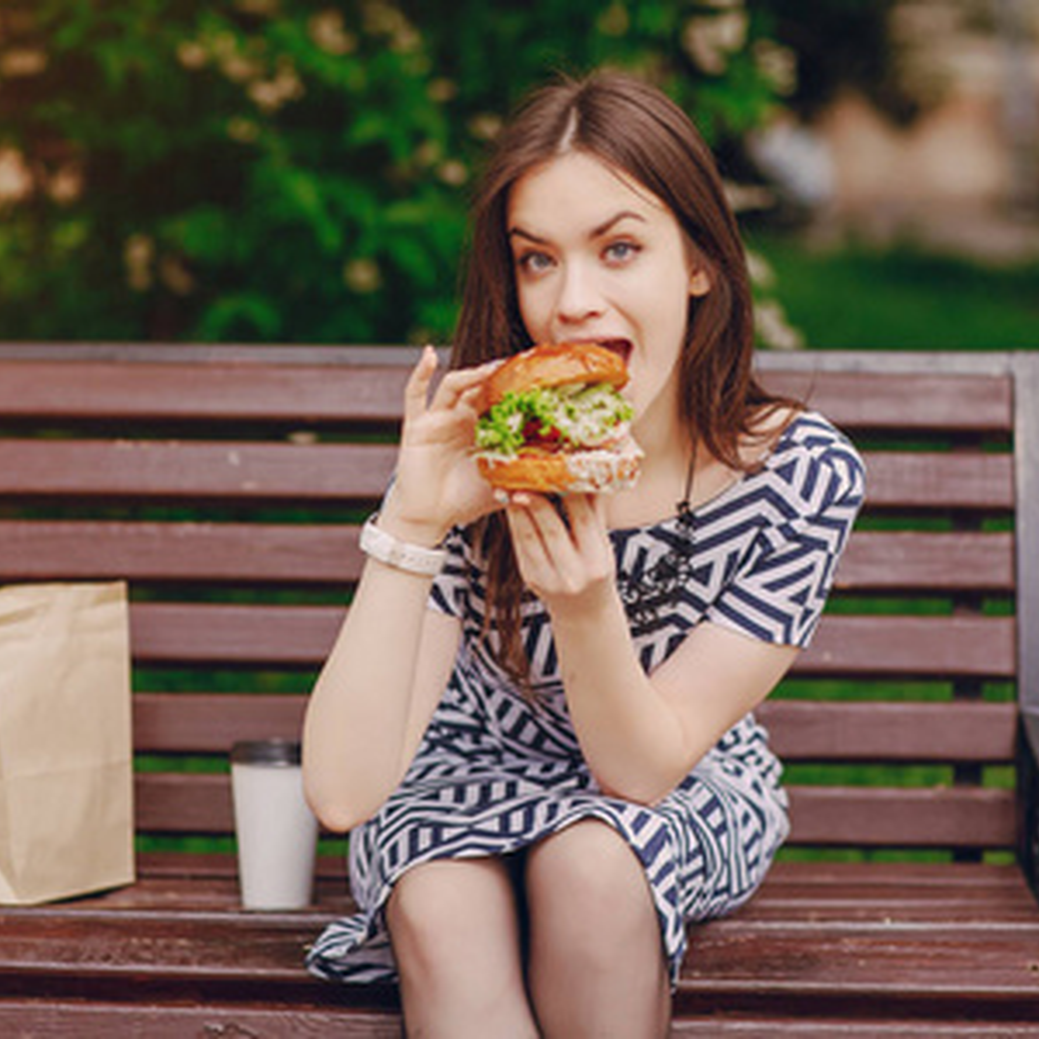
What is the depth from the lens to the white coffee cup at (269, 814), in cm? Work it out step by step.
Edge pixels: (269, 739), (283, 911)
Actual size parallel to the image plane ≈ 25.7 cm
Size in the image = √((283 - 269)² + (911 - 739)²) = 173 px
Focal length ≈ 1940 px
Distance from the camera = focal length · actual size / size in the image = 1940 · 25.7 / 173 = 288.2 cm
